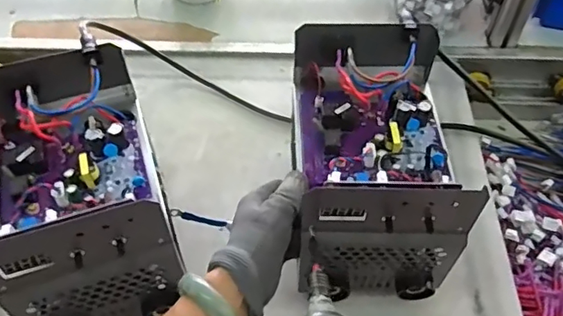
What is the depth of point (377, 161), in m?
0.461
